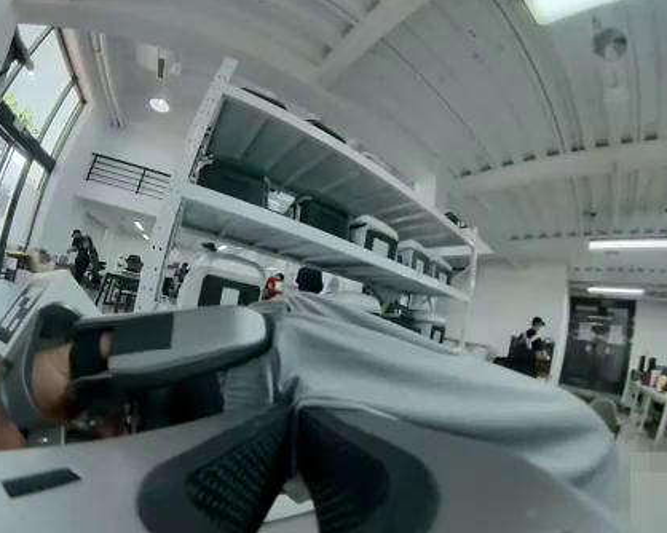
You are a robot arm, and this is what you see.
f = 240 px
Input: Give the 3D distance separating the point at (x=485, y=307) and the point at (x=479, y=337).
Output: around 2.0ft
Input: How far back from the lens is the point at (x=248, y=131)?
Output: around 3.1ft
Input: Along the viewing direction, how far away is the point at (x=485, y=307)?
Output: around 14.6ft
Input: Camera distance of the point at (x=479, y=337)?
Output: around 14.4ft
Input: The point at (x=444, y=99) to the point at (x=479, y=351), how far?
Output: around 14.4ft
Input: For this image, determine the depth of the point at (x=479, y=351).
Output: around 14.0ft
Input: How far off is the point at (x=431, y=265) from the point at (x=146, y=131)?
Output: around 24.6ft
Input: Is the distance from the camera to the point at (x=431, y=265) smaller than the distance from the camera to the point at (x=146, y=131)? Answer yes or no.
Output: yes
